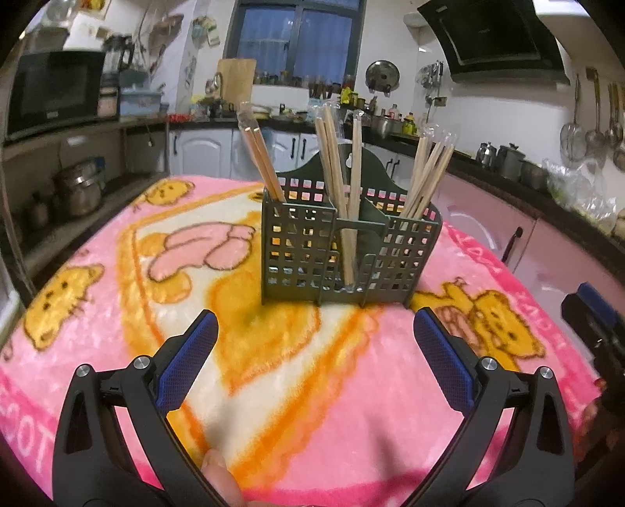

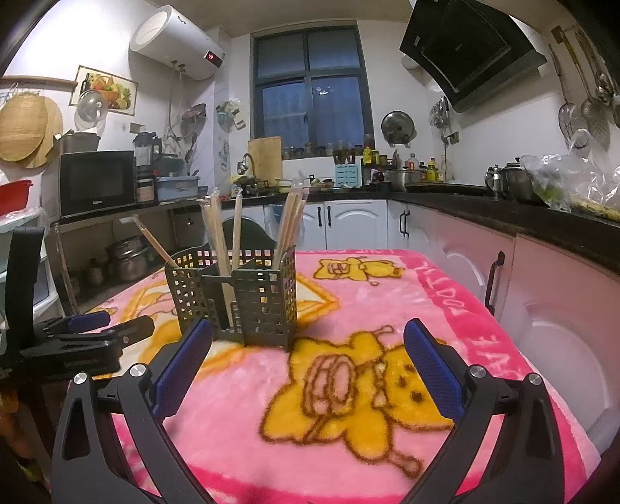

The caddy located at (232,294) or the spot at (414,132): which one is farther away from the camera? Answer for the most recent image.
spot at (414,132)
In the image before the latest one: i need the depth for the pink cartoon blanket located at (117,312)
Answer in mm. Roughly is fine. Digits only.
185
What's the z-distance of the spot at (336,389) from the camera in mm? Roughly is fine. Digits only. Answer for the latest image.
215
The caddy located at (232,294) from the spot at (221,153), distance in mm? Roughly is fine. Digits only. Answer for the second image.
2015
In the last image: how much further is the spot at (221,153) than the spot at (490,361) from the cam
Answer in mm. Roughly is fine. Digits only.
1728
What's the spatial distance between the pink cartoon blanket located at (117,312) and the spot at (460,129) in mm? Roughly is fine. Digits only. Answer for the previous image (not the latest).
1705
